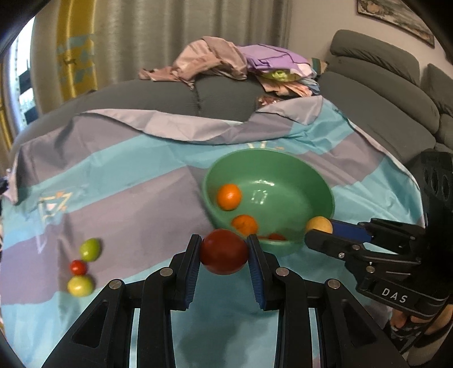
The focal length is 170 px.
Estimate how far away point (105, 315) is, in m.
0.046
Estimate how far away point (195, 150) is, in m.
0.450
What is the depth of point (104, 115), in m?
0.373
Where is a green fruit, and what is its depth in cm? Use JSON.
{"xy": [90, 249], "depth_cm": 20.5}
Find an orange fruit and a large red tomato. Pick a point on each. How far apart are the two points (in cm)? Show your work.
Orange fruit: pixel (228, 194), depth ≈ 28.7 cm
Large red tomato: pixel (224, 252), depth ≈ 10.1 cm
Difference across the image ≈ 3.4 cm
Depth difference = 28.7 - 10.1 = 18.6 cm
Total distance = √(difference across the image² + depth difference²) = √(3.4² + 18.6²) = 18.9 cm
